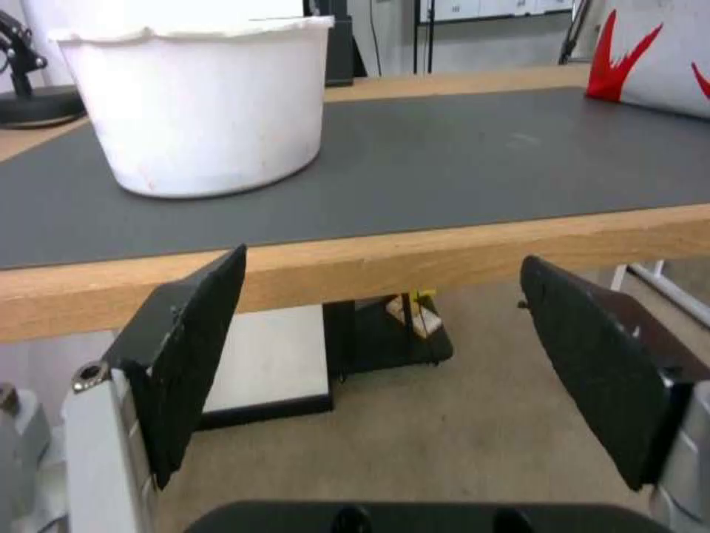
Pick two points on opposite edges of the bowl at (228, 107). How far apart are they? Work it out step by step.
True span ≈ 18.3 cm
Opposite edges: (89, 115), (322, 103)
Apparent span = sqrt((322 - 89)^2 + (115 - 103)^2) = 233 px
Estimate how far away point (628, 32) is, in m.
0.46
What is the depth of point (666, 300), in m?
1.55
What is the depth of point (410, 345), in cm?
133.4
